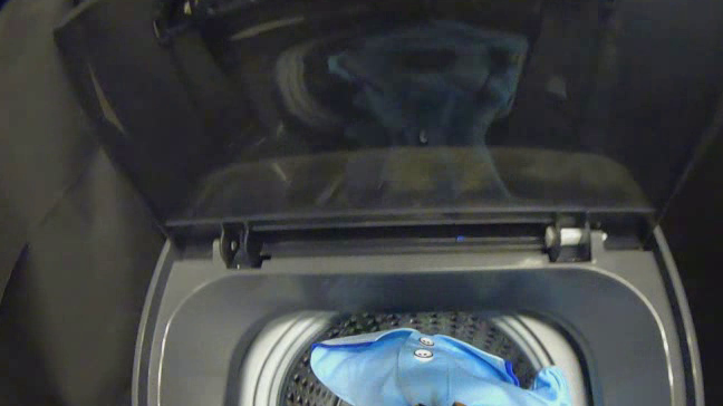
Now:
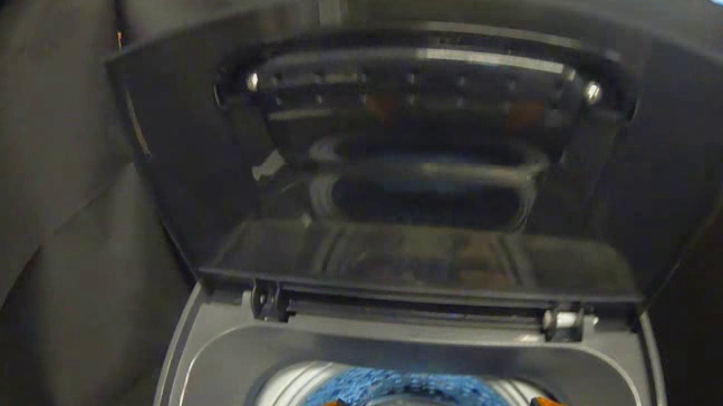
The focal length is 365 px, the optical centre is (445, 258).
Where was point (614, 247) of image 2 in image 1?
[616, 151]
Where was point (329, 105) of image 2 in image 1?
[274, 18]
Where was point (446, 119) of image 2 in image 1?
[404, 11]
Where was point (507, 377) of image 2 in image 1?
[513, 307]
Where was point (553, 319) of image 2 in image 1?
[557, 236]
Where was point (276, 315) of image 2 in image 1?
[248, 261]
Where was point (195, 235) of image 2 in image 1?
[159, 190]
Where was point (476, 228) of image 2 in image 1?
[457, 135]
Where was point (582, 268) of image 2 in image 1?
[583, 179]
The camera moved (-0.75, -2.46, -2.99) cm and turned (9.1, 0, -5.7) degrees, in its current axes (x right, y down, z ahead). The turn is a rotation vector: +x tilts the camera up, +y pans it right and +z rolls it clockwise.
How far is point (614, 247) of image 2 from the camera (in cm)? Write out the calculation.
Match in image 1: (616, 151)
Lens distortion: too large to triangulate
Estimated depth ≈ 24.6 cm
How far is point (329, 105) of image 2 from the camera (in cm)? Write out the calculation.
Match in image 1: (274, 18)
Lens distortion: too large to triangulate
Estimated depth ≈ 16.7 cm
